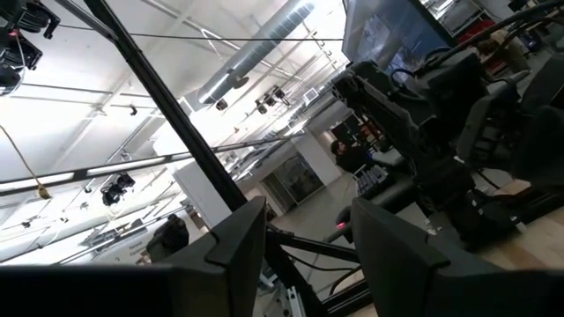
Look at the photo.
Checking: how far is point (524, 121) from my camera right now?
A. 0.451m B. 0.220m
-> B.
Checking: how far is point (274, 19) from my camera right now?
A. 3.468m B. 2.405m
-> A.
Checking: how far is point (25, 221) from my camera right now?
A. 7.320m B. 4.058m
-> B.
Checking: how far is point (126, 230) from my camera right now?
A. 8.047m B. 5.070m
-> B.
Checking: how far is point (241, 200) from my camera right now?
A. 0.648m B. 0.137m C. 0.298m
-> A.
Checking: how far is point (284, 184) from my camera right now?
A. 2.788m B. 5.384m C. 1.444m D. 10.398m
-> B.
